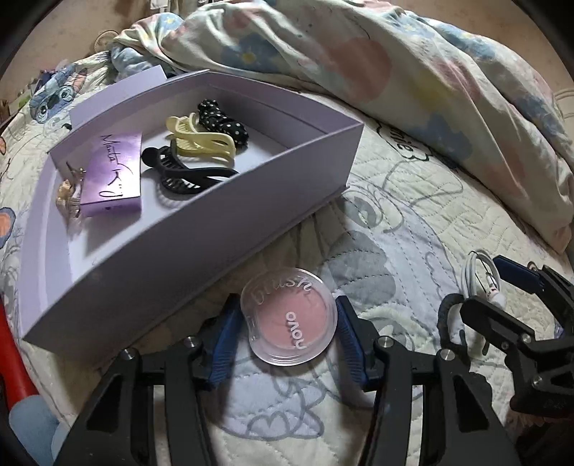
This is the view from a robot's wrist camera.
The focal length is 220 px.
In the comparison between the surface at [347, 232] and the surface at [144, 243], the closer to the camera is the surface at [144, 243].
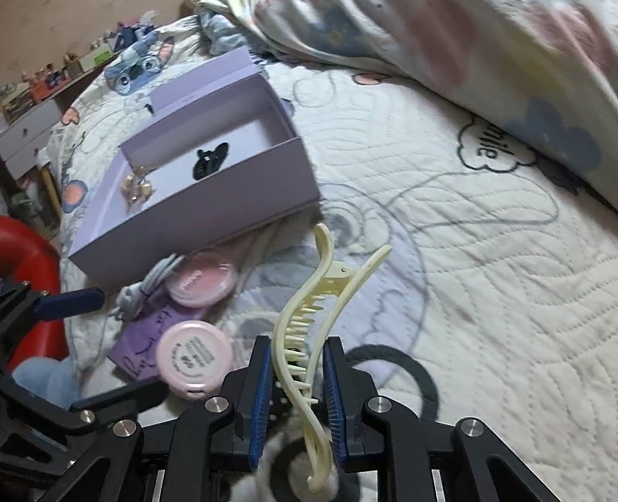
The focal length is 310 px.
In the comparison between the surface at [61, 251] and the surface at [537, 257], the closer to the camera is the surface at [537, 257].
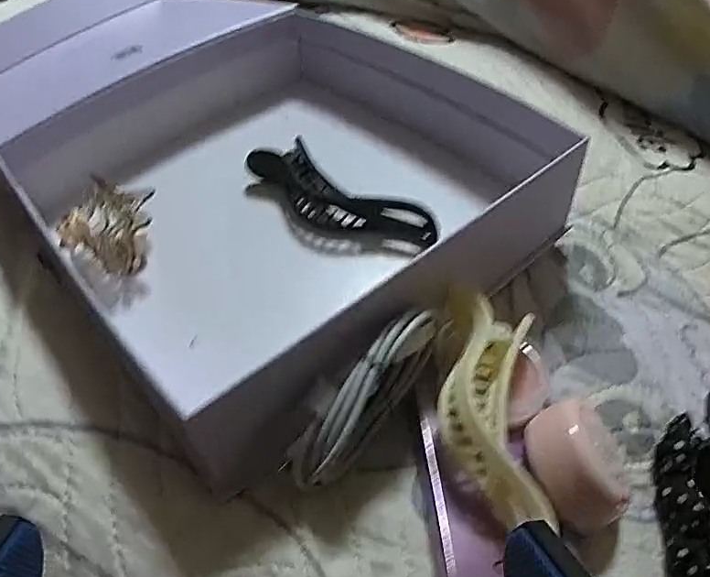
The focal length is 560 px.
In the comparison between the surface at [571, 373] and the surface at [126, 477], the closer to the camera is the surface at [126, 477].
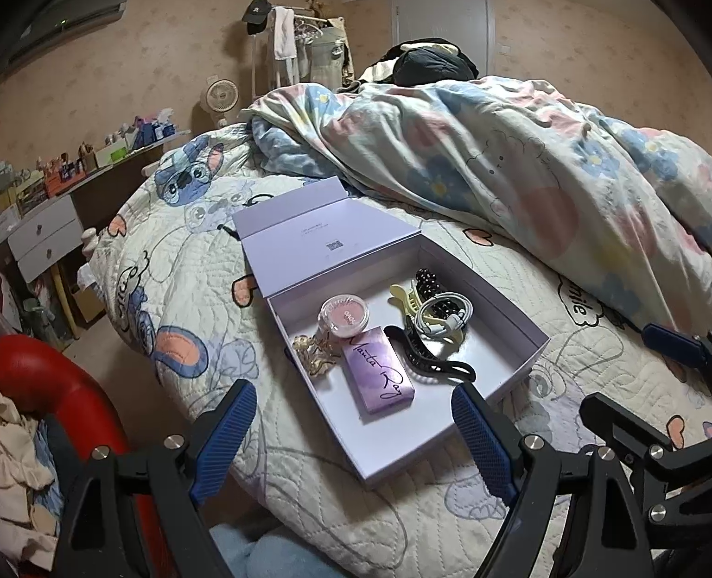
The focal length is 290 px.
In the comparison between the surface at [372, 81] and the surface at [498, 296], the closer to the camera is the surface at [498, 296].
